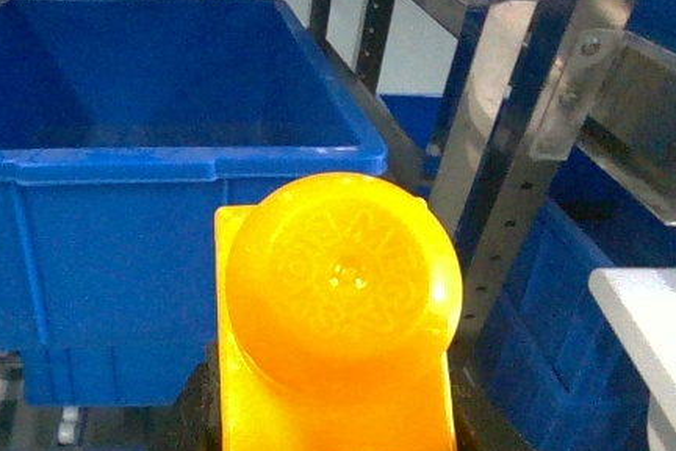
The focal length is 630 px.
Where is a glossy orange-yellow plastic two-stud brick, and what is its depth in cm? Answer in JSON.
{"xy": [338, 271], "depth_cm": 7.0}
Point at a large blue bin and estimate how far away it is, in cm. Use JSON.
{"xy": [47, 173], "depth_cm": 38.8}
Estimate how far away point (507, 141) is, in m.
0.626
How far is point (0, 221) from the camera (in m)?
0.416
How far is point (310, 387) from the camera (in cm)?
7.3
